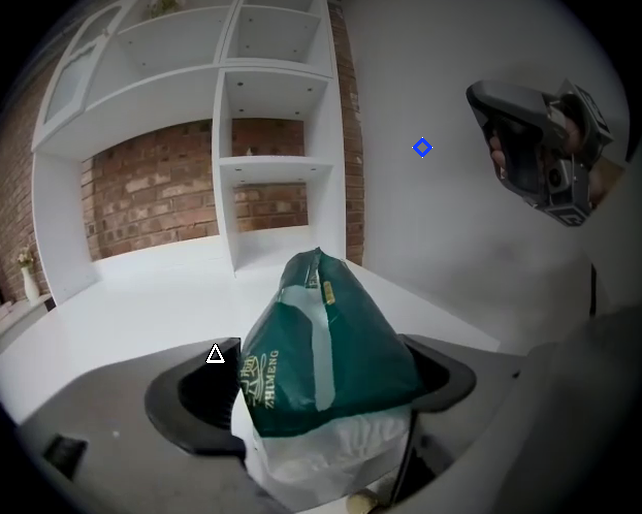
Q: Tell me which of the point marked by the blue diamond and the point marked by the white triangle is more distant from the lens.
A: That would be the point marked by the blue diamond.
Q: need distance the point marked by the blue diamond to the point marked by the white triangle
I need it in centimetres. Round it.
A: I get 72 centimeters.
